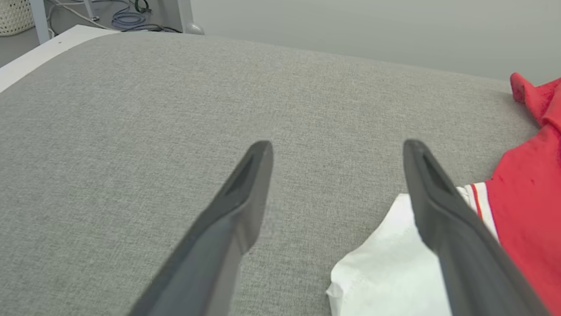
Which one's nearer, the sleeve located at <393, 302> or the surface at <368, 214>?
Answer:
The sleeve located at <393, 302>
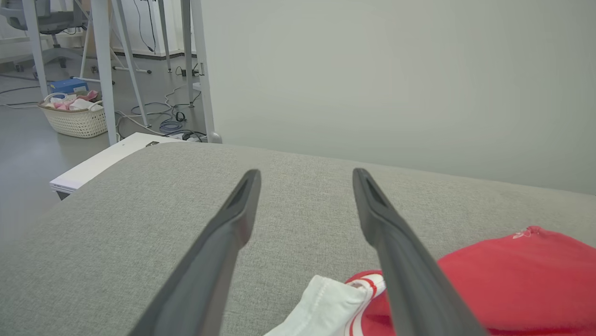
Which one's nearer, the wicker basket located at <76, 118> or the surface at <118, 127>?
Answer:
The wicker basket located at <76, 118>
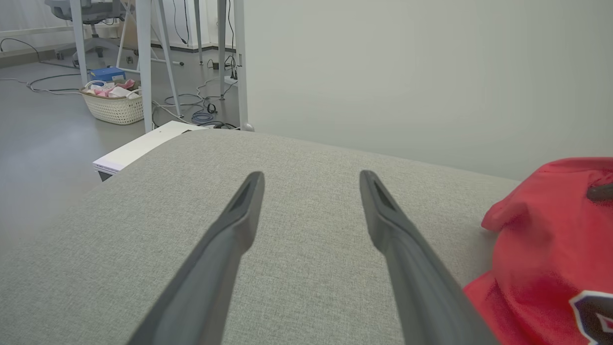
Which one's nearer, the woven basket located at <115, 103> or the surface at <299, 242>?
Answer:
The surface at <299, 242>
